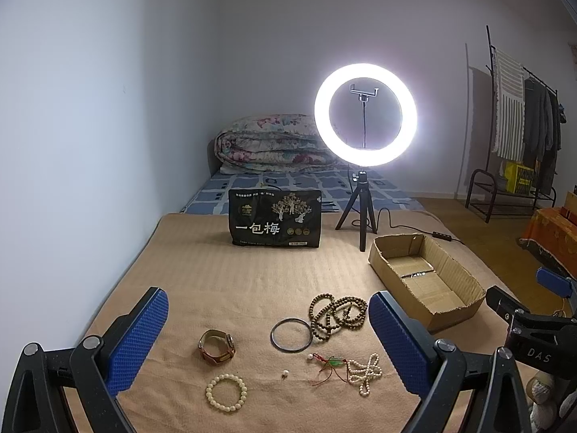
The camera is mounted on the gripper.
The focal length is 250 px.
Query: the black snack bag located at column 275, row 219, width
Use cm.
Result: about 14.7 cm
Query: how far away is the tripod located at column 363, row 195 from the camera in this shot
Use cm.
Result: about 60.6 cm
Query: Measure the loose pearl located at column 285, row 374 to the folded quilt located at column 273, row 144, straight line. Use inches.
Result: about 46.8 in
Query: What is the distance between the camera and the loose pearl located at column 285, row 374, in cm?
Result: about 30.6 cm
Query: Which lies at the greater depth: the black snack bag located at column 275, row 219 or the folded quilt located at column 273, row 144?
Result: the folded quilt
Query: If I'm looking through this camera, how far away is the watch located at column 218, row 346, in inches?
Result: about 14.0 in
